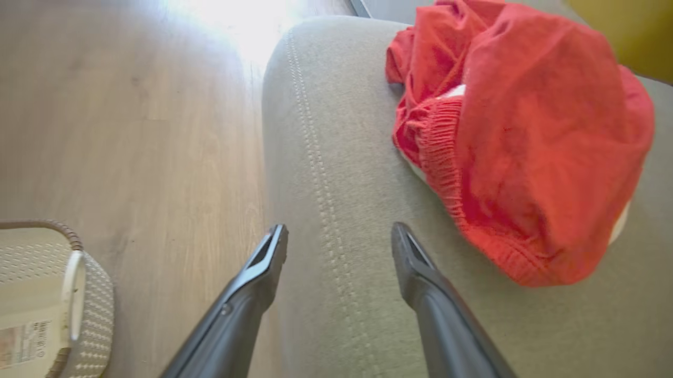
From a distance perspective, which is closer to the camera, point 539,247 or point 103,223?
point 539,247

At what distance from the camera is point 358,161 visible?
200 mm

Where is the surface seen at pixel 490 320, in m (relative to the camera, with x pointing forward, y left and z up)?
(0.141, -0.084, -0.073)

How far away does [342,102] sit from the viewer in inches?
9.42

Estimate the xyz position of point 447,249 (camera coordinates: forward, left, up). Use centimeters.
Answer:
(16.0, -6.8, -3.8)

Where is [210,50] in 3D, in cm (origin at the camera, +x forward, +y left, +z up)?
(84.1, 41.3, 45.1)

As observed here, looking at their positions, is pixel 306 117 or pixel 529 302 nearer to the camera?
pixel 529 302

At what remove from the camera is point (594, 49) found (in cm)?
11.7

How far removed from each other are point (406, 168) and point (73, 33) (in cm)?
114.5

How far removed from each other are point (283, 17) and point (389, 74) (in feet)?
3.44

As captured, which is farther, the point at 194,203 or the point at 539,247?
the point at 194,203

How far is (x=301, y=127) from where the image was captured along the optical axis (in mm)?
241

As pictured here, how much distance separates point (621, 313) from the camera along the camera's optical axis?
0.15m

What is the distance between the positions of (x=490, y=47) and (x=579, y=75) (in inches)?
1.66

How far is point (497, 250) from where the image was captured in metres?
0.12

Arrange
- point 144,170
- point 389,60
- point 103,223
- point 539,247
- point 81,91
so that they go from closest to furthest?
point 539,247 < point 389,60 < point 103,223 < point 144,170 < point 81,91

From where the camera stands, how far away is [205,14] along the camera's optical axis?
96.3 cm

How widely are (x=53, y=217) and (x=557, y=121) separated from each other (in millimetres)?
725

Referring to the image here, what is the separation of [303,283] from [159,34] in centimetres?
103.6

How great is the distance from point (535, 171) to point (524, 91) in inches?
1.60

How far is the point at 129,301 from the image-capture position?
416 millimetres

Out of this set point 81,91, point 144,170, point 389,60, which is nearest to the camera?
point 389,60

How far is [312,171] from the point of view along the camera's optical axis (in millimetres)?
213
